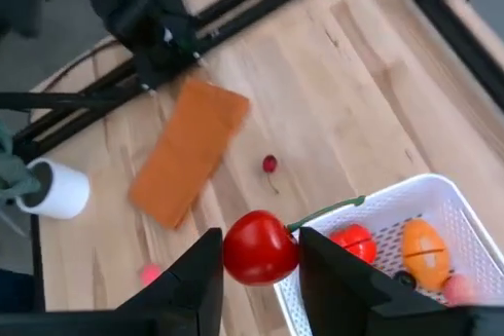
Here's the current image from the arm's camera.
Does the red ball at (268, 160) miss out on being the less distant of it and the red tomato at (261, 252) from the lens?

Yes.

If the screen darkens row by row starting at the bottom, which of the red tomato at (261, 252) or the red ball goes dark first?

The red tomato.

